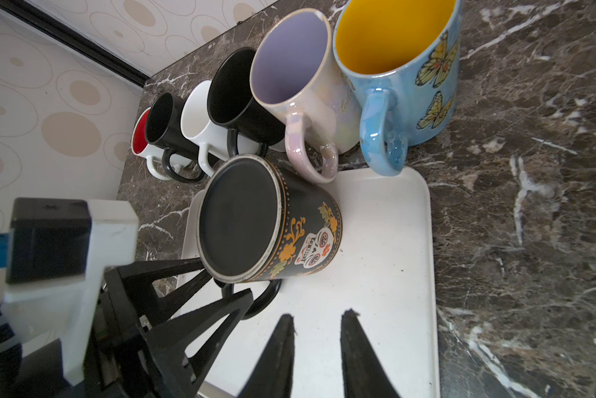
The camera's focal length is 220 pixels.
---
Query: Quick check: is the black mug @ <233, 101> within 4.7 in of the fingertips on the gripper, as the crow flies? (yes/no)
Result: No
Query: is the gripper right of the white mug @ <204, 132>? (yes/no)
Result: Yes
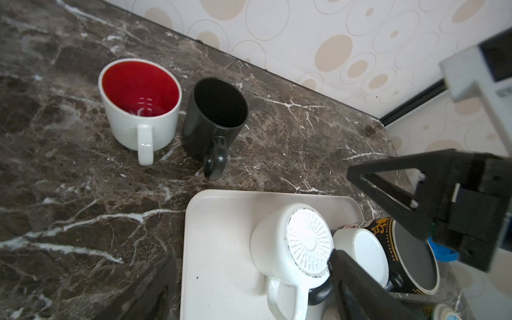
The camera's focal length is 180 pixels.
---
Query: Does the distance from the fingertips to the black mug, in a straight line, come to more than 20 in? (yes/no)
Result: No
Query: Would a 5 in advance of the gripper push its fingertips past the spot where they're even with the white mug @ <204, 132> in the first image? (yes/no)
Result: No
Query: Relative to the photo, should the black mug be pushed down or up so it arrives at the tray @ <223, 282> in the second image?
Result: Down
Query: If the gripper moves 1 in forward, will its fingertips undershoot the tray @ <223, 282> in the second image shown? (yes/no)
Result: Yes
